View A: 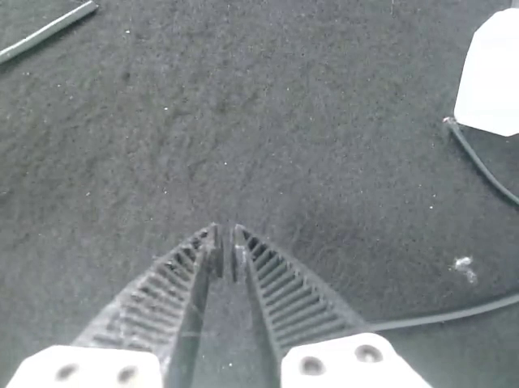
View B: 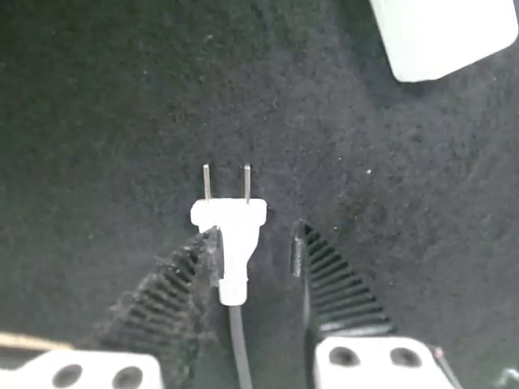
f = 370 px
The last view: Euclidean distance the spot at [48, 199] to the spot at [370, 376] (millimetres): 103
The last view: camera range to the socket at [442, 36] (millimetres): 99
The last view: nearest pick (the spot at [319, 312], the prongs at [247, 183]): spot at [319, 312]
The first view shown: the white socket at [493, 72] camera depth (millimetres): 163
